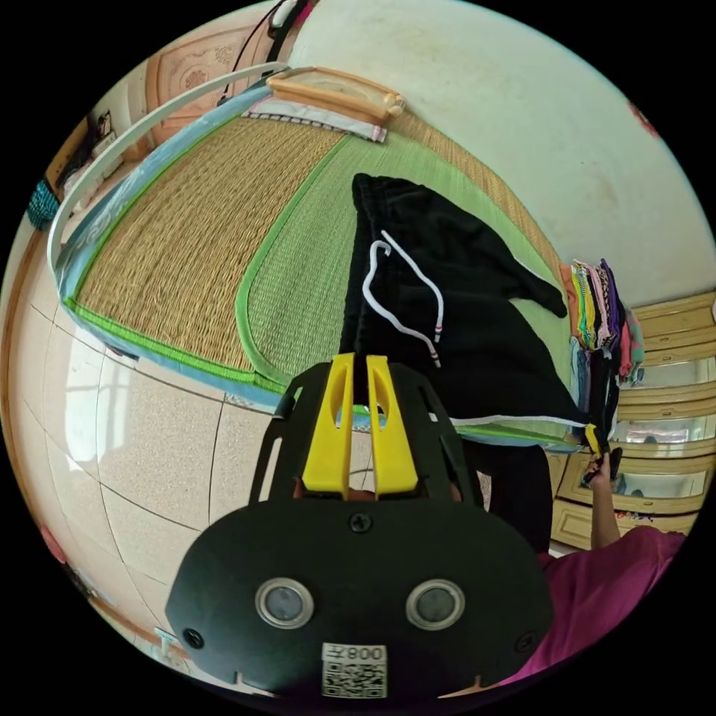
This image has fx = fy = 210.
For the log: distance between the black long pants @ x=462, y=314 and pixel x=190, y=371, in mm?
Around 475mm.
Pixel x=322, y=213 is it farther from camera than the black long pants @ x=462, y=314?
no
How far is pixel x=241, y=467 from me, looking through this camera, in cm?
Approximately 80cm.
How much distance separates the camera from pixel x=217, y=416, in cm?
Approximately 78cm.
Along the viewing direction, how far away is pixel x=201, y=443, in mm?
740mm.
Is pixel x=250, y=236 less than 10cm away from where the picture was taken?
no
